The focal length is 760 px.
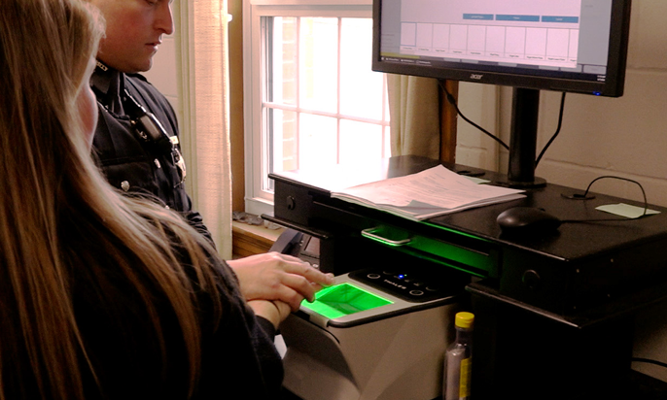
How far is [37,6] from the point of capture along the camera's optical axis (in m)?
0.74

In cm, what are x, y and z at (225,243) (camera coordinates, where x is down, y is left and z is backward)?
(14, 36, -254)

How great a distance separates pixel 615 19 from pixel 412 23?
0.43 metres

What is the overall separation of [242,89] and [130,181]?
1.14m

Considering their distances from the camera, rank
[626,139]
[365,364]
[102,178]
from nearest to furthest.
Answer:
[102,178] < [365,364] < [626,139]

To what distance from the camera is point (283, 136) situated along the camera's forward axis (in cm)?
266

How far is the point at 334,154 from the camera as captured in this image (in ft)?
8.07

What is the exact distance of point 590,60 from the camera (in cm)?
124

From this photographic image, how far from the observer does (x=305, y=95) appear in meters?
2.53

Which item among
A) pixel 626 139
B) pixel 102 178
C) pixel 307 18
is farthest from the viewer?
pixel 307 18

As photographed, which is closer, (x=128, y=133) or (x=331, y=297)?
(x=331, y=297)

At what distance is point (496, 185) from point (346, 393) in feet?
1.60

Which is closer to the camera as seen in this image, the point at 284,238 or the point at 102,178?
the point at 102,178

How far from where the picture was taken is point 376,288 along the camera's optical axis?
1.27 metres

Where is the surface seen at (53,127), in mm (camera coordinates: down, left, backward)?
(-73, 282, -753)

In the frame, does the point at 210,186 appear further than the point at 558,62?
Yes

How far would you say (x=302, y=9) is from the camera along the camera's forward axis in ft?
7.88

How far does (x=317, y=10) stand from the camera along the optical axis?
236 cm

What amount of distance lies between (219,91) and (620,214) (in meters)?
1.50

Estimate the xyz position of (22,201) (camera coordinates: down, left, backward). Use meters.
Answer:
(0.00, 0.30, -0.72)

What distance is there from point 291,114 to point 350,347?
5.11 feet

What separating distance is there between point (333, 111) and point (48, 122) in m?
1.73

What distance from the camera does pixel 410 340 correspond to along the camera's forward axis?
119 cm
